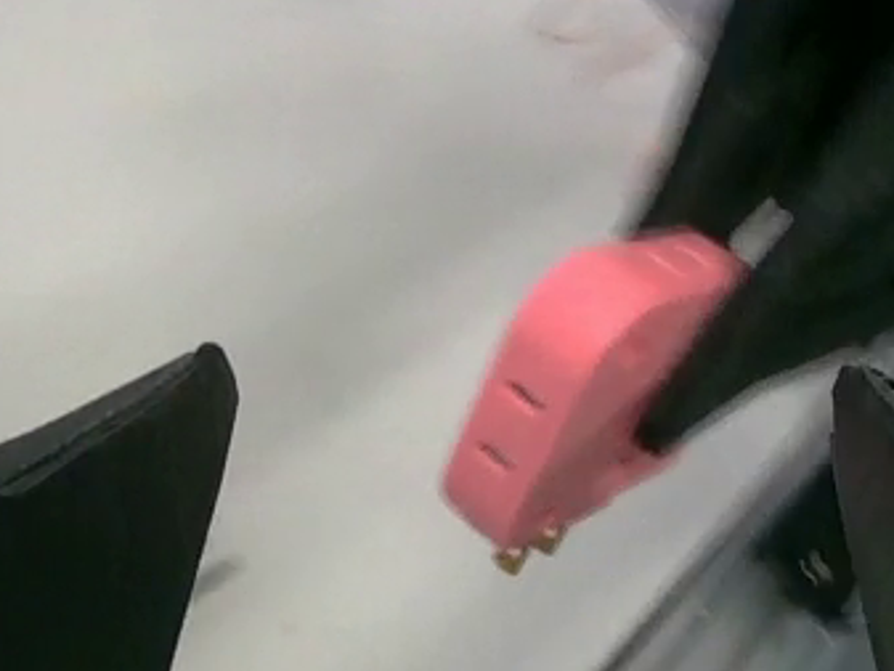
1. Compute the lateral displacement of the plug from the center of the fingertips.
Right by 0.7 cm
2. Ignoring left-right and up-down, how far ahead of the fingers along the gripper's axis is the plug?
1.1 cm
